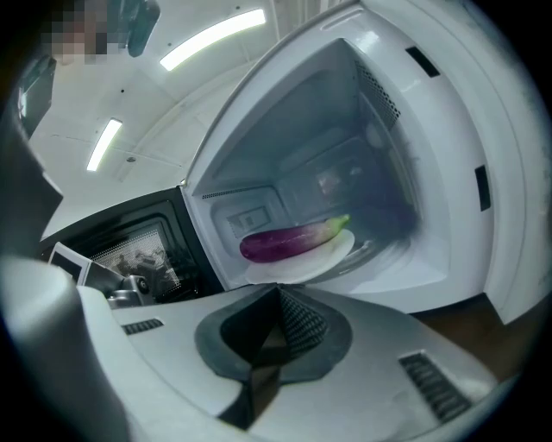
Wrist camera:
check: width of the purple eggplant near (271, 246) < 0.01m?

No

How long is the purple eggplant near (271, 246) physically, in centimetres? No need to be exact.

14cm

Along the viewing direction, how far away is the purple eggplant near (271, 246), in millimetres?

164mm

